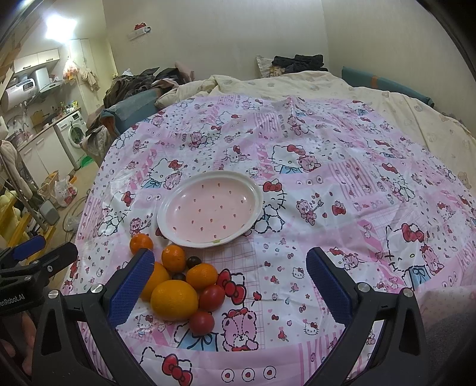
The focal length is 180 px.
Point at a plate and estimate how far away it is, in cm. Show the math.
Location: (212, 208)
Endpoints: (157, 219), (262, 198)
Size in the image = √((262 − 157)² + (219 − 198)²) = 107 px
True size ≈ 19.8 cm
Depth = focal length × true size / size in the image = 180 × 19.8 / 107 = 33.3 cm
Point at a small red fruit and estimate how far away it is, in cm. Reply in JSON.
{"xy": [200, 323], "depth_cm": 17.6}
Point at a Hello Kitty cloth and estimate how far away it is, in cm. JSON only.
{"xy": [349, 186], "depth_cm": 31.3}
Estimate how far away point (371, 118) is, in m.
0.54
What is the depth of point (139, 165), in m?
0.48
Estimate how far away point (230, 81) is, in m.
0.91
